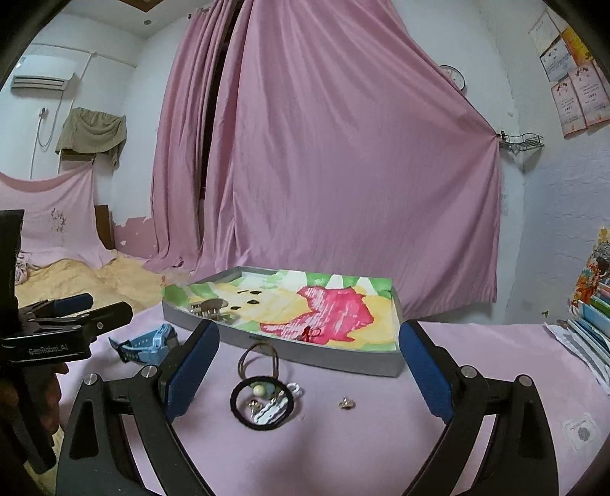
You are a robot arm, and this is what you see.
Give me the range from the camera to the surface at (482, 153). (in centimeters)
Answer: ~84.1 cm.
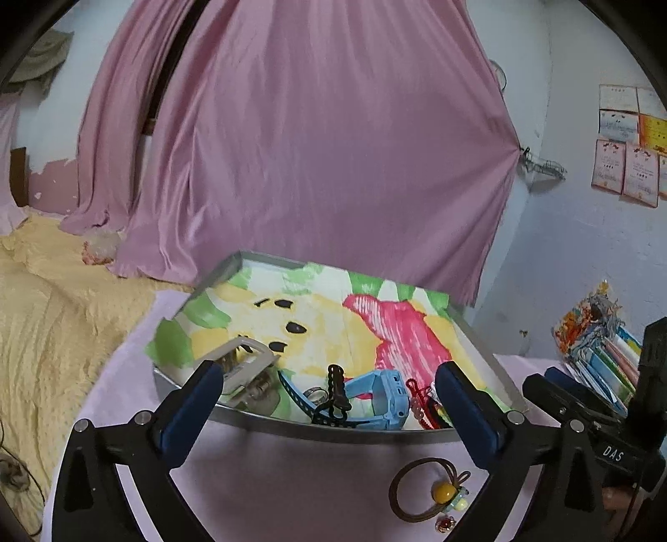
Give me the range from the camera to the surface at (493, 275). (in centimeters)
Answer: ~124.7 cm.
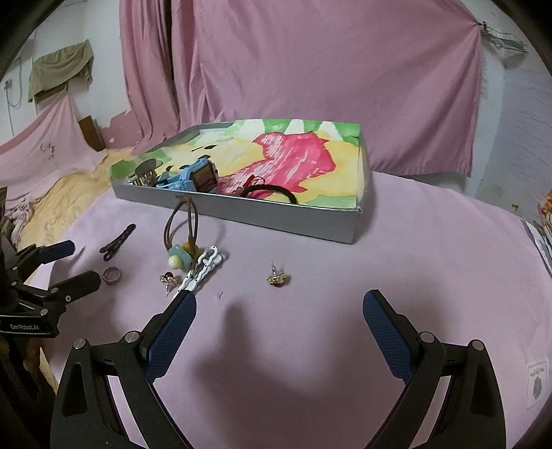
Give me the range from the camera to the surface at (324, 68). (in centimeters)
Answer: ~70.3 cm.
